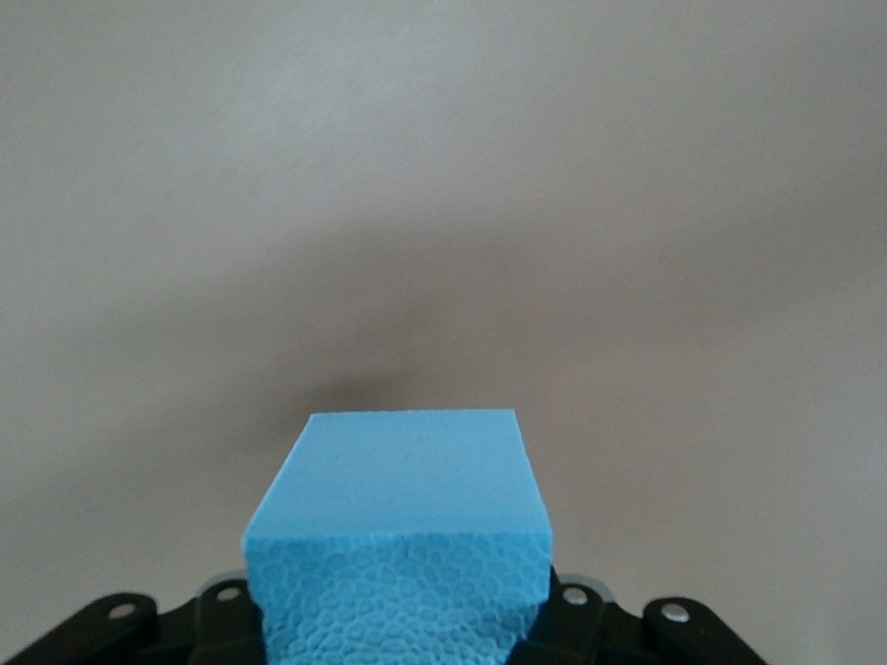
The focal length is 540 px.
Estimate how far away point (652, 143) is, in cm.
29.1
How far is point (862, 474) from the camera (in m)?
0.388
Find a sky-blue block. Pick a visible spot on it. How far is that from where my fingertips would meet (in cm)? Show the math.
Where the fingertips would meet: at (414, 541), depth: about 16.4 cm
Sky-blue block: at (398, 534), depth: about 9.9 cm
Forward = object depth - fingertip depth = 9.9 - 16.4 = -6.5 cm
Right of the fingertips: about 0.1 cm
Down from the fingertips: about -2.6 cm
Total distance = sqrt(forward^2 + right^2 + down^2) = sqrt((-6.5)^2 + 0.1^2 + (-2.6)^2) = 7.0 cm
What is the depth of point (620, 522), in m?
0.365
